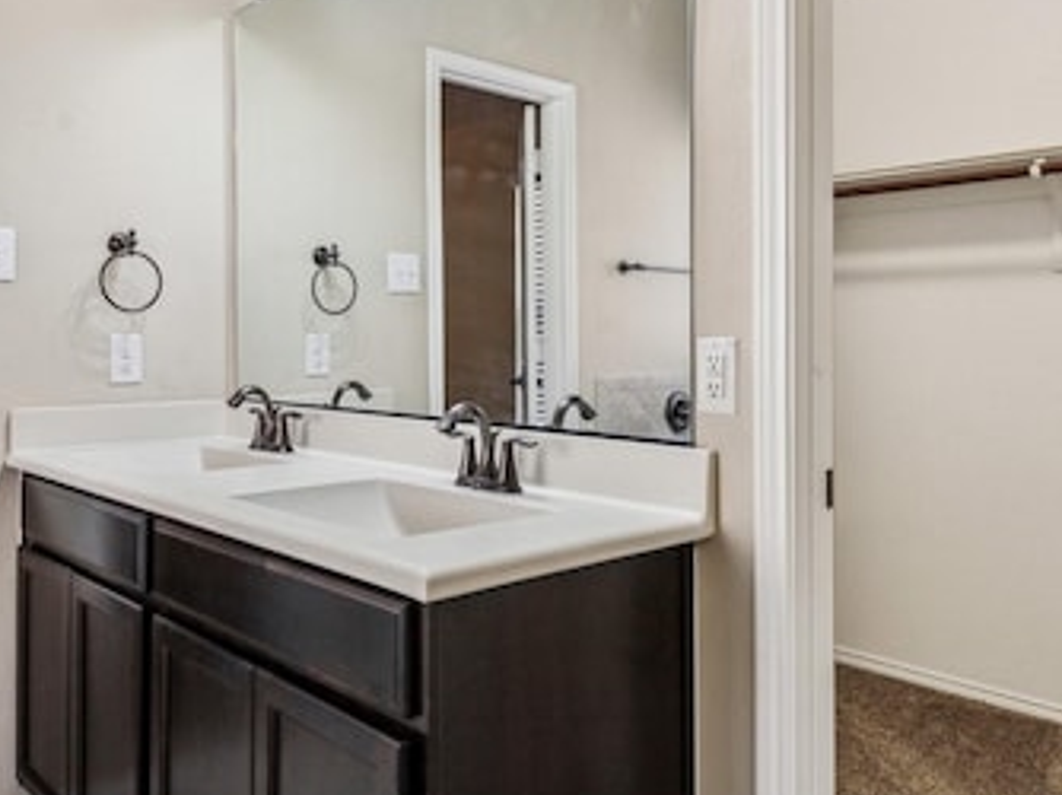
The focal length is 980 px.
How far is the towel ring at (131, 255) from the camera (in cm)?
241.2
